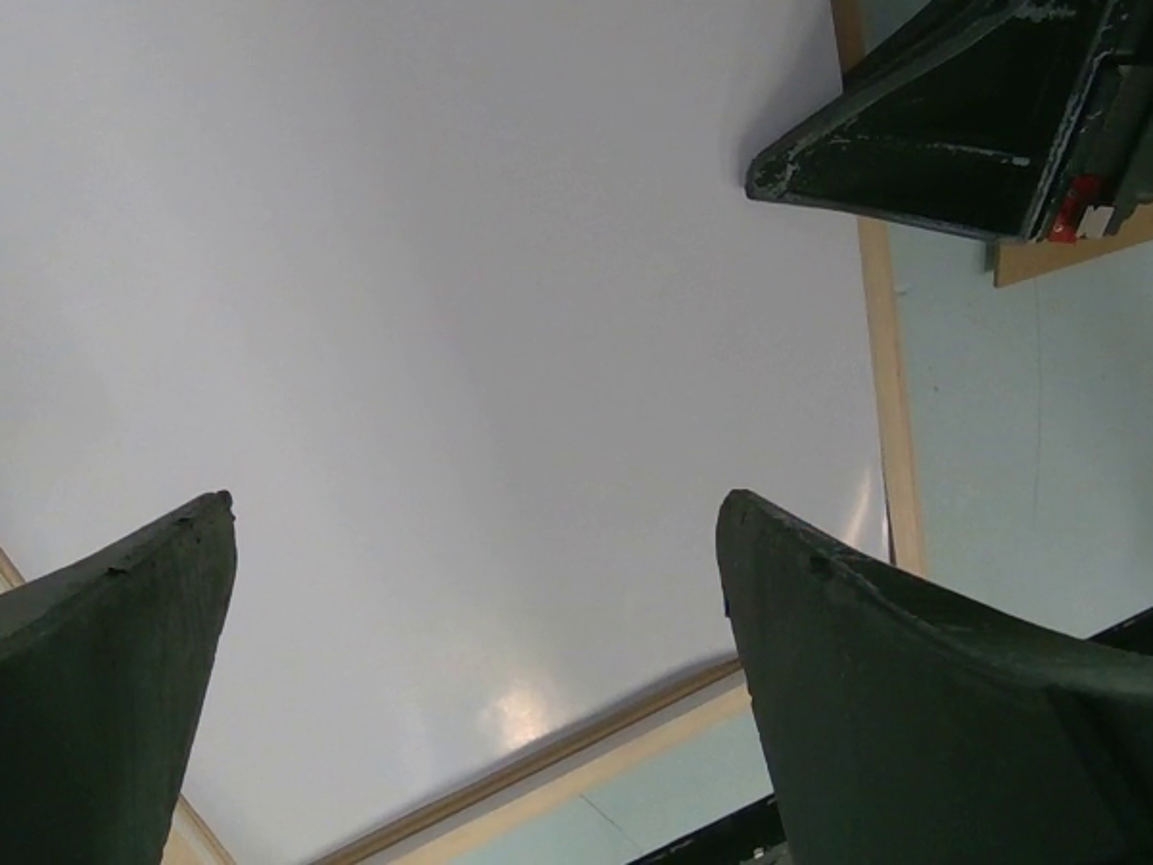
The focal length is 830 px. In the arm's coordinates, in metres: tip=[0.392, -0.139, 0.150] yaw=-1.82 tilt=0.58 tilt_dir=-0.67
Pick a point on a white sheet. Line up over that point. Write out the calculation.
White sheet: at (428, 288)
Spot straight below the gripper: (369, 330)
Offset right in the image ~ 0.021 m
Offset up in the image ~ 0.012 m
Image right, in the arm's axes = (cos(yaw), sin(yaw)) = (cos(-1.82), sin(-1.82)) = (-0.247, -0.969)
Image up, in the arm's axes = (-sin(yaw), cos(yaw)) = (0.969, -0.247)
Move = offset right * image right + offset up * image up = 0.021 * (-0.247, -0.969) + 0.012 * (0.969, -0.247) = (0.006, -0.023) m
Target = tip + move = (0.392, -0.139) + (0.006, -0.023) = (0.398, -0.162) m
Distance to move = sqrt(0.006**2 + (-0.023)**2) = 0.024 m
Lined up to begin with (within 0.02 m)? 0.024 >= 0.02, so no
